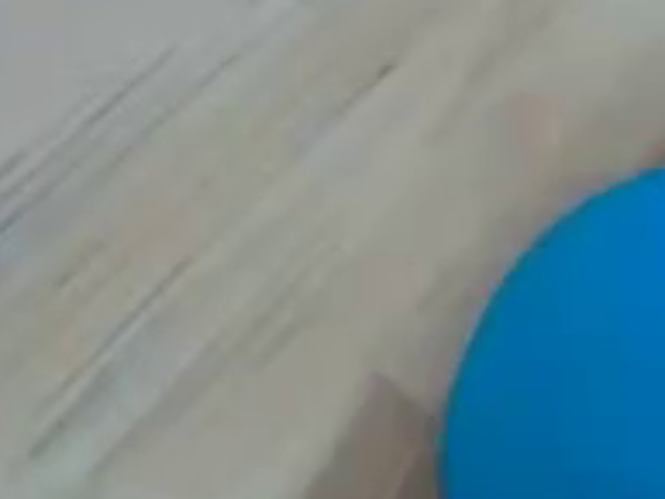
I'd like the distance from the camera to pixel 249,290.
Answer: Roughly 125 mm from the viewpoint.
I'd like the distance from the camera to pixel 587,115.
Answer: Roughly 139 mm from the viewpoint.
I'd like the distance from the camera to pixel 29,29.
Answer: Roughly 140 mm from the viewpoint.
I'd like the distance from the camera to pixel 535,108.
Answer: Roughly 139 mm from the viewpoint.
I'd like the distance from the camera to pixel 370,111.
Answer: Roughly 137 mm from the viewpoint.
I'd like the distance from the camera to pixel 380,256.
Answer: Roughly 128 mm from the viewpoint.
Distance between pixel 249,290 and pixel 535,108 please
Answer: That's roughly 43 mm.
